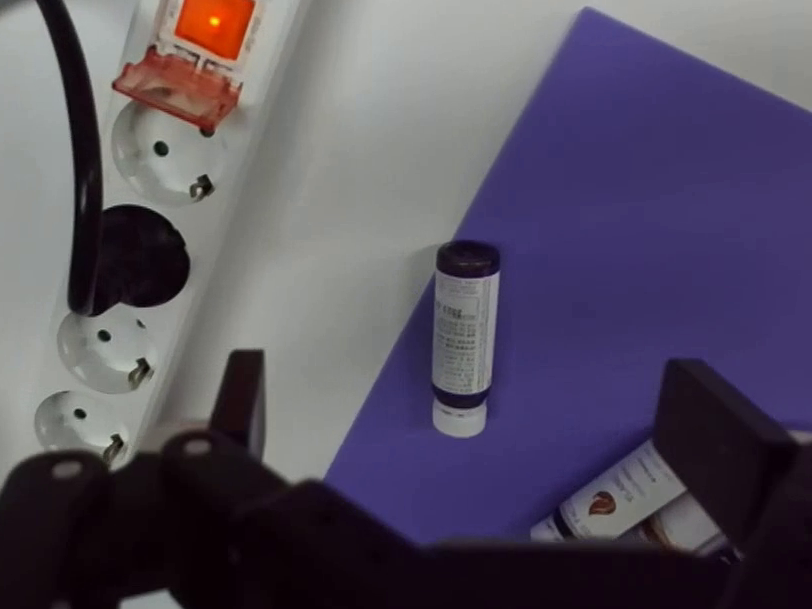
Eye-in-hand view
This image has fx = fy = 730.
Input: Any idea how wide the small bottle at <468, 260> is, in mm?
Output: 23 millimeters
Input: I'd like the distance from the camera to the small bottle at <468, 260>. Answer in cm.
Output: 27.2 centimeters
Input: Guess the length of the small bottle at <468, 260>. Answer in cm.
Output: 8.1 centimeters
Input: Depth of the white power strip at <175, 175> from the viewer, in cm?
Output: 26.8 centimeters
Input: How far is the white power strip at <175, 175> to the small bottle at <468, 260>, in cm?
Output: 11.2 centimeters
